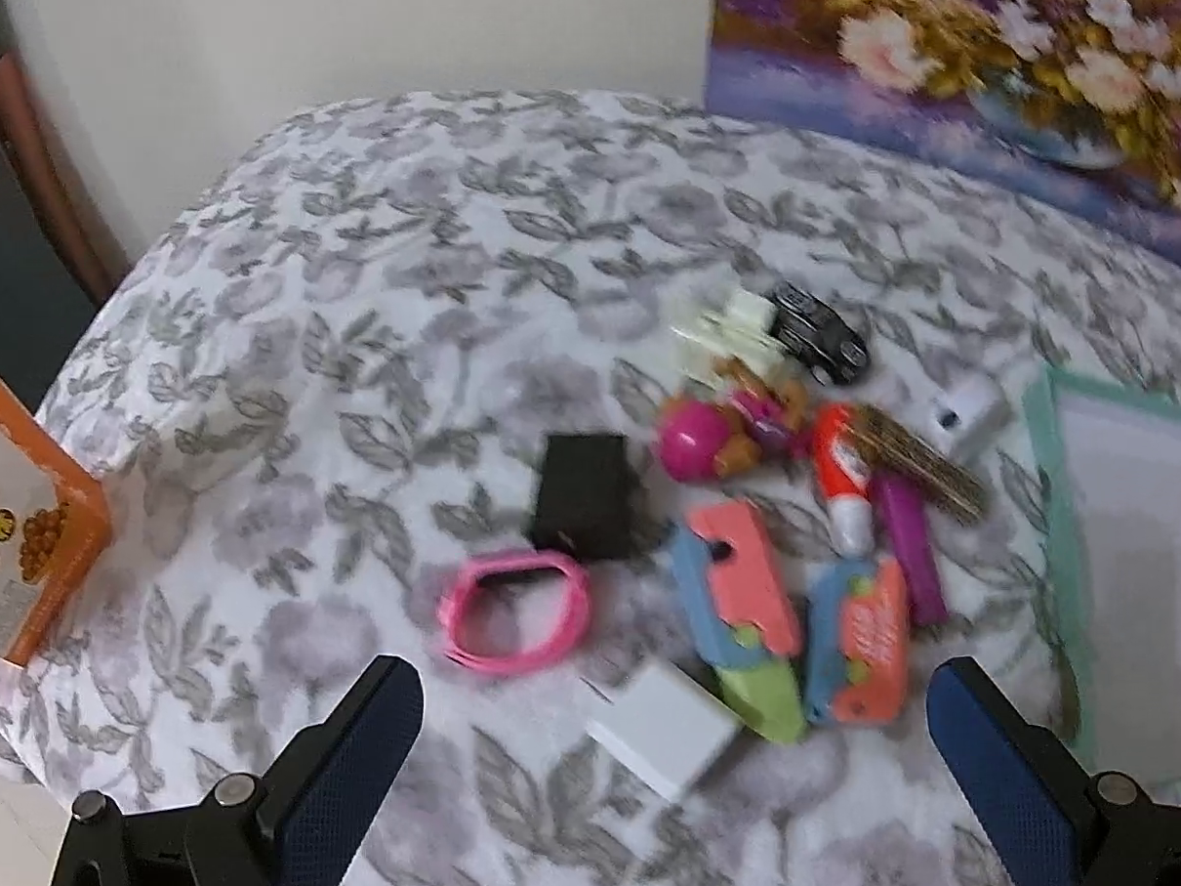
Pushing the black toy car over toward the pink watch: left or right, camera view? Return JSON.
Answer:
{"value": "left"}
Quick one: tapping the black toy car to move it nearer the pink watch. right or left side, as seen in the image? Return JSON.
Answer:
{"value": "right"}
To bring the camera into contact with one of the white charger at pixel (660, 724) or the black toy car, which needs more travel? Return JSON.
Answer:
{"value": "the black toy car"}
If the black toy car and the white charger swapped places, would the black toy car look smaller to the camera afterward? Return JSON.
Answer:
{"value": "no"}
